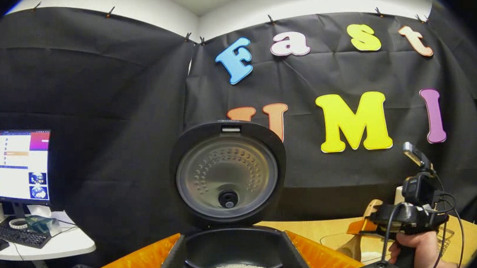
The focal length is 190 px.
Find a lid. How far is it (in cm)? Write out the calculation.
Location: (228, 152)
Opposite edges: (170, 174), (284, 174)
Size in pixels = 284 − 170 = 114 px
True size ≈ 20.6 cm
Distance = focal length × true size ÷ size in pixels = 190 × 20.6 ÷ 114 = 34.3 cm
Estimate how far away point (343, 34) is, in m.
0.650
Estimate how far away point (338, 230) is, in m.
0.588
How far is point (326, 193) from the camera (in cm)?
72.7
